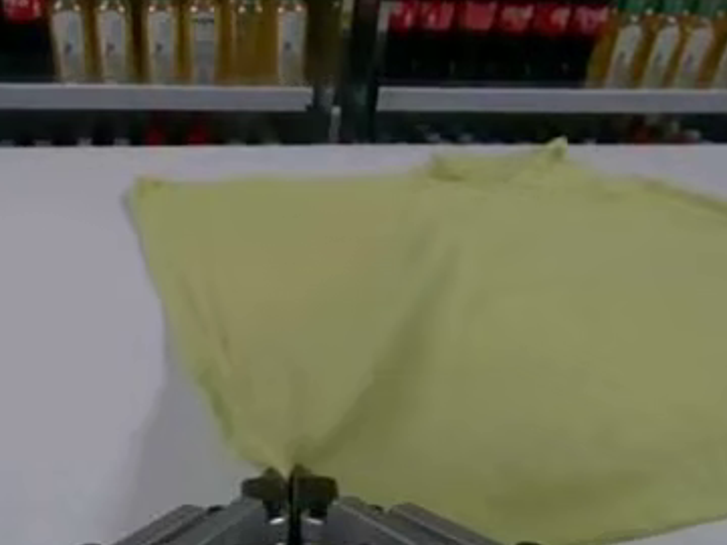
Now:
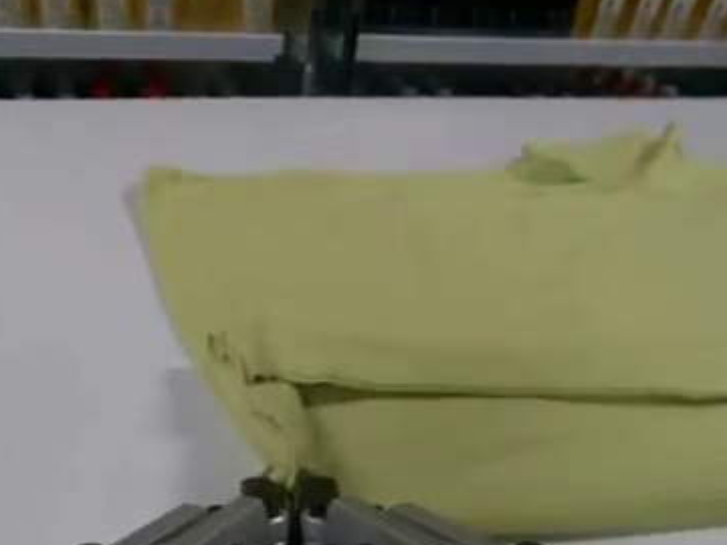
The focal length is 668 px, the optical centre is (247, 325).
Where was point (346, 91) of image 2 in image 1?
[371, 138]
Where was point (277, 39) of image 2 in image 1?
[308, 91]
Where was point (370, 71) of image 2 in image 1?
[392, 119]
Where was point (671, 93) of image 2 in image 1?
[693, 139]
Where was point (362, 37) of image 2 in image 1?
[383, 89]
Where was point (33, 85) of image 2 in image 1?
[93, 134]
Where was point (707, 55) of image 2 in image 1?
[722, 102]
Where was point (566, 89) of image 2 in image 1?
[588, 135]
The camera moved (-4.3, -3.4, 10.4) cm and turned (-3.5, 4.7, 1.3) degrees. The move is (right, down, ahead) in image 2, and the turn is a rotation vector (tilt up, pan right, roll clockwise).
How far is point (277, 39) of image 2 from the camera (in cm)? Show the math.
In image 1: (308, 91)
Lens distortion: small
Corrected for the turn = (308, 91) rotated by (3.5, -4.7, -1.3) degrees = (248, 44)
Parallax in x = 248 - 277 = -29 px
Pixels from centre = 248 - 247 = 1 px
Depth = (focal length * move right - pixels from centre * move ahead) / parallax = (668 * (-4.3) - 1 * 10.4) / (-29) = (-2872.4 - 10.4) / (-29) = -2882.8 / (-29) = 99.4 cm
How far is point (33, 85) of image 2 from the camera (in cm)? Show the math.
In image 1: (93, 134)
Lens distortion: small
Corrected for the turn = (93, 134) rotated by (3.5, -4.7, -1.3) degrees = (25, 88)
Parallax in x = 25 - 33 = -8 px, too small to triangulate
Estimated depth ~ 112.3 cm
